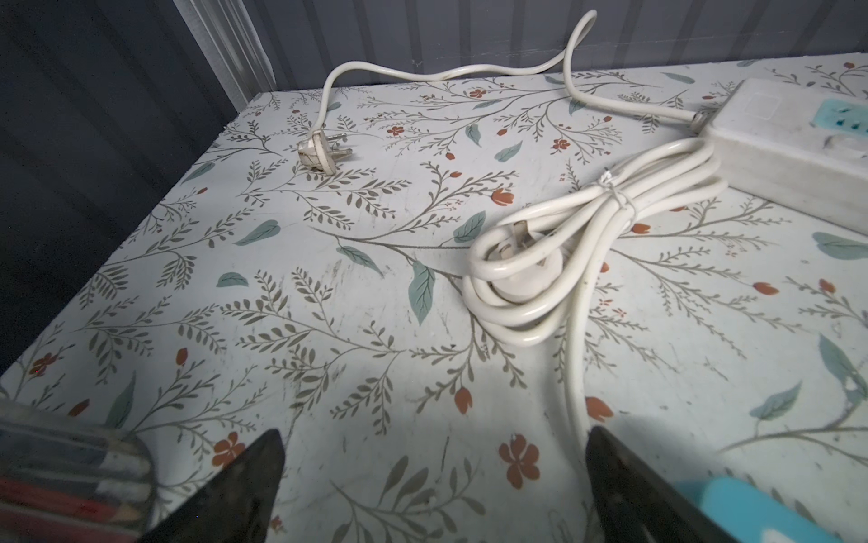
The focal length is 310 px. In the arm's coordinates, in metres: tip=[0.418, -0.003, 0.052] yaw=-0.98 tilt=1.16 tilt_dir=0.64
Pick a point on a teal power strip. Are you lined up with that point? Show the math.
Teal power strip: pixel (761, 512)
Where the gripper would land if it went straight down: (443, 471)
Gap right in the picture ≈ 0.094 m
Gap up in the picture ≈ -0.016 m
Picture right, in the arm's axes = (cos(yaw), sin(yaw)) = (cos(-0.98), sin(-0.98)) = (0.557, -0.830)
Picture up, in the arm's axes = (-sin(yaw), cos(yaw)) = (0.830, 0.557)
Move = gap right · picture right + gap up · picture up = 0.094 · (0.557, -0.830) + (-0.016) · (0.830, 0.557) = (0.039, -0.087) m
Goal = tip + move = (0.418, -0.003) + (0.039, -0.087) = (0.457, -0.090) m
Distance to move = √(0.039² + (-0.087)²) = 0.095 m
Lined up (within 0.02 m)? 0.095 ≥ 0.02, so no
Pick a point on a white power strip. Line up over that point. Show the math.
White power strip: pixel (794, 141)
Where the gripper would land if it went straight down: (443, 471)
Gap right in the picture ≈ 0.208 m
Gap up in the picture ≈ 0.139 m
Picture right, in the arm's axes = (cos(yaw), sin(yaw)) = (cos(-0.98), sin(-0.98)) = (0.557, -0.830)
Picture up, in the arm's axes = (-sin(yaw), cos(yaw)) = (0.830, 0.557)
Move = gap right · picture right + gap up · picture up = 0.208 · (0.557, -0.830) + 0.139 · (0.830, 0.557) = (0.231, -0.095) m
Goal = tip + move = (0.418, -0.003) + (0.231, -0.095) = (0.649, -0.098) m
Distance to move = √(0.231² + (-0.095)²) = 0.250 m
Lined up to begin with (within 0.02 m)? 0.250 ≥ 0.02, so no
